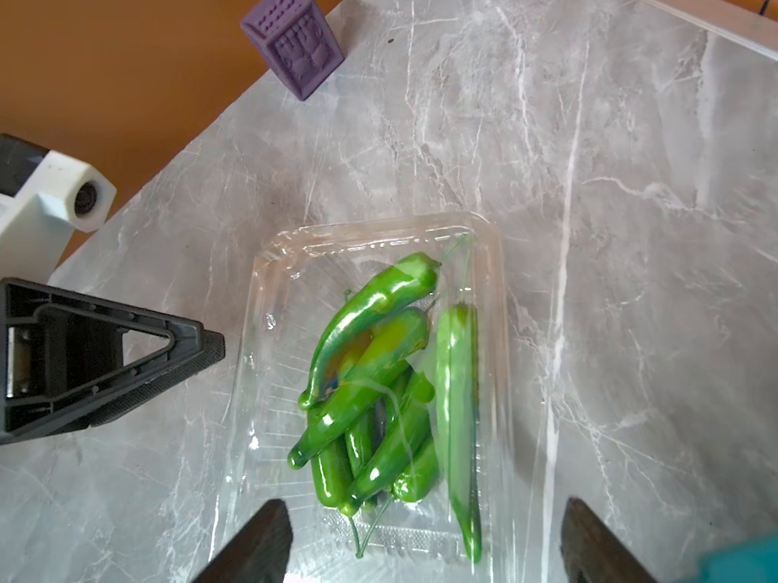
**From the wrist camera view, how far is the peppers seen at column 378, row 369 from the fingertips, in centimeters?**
10.5 centimeters.

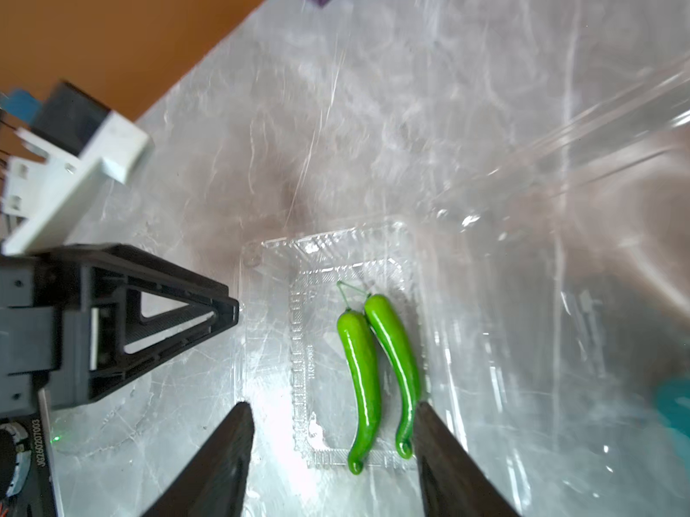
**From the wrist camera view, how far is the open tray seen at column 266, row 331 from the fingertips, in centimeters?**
16.9 centimeters.

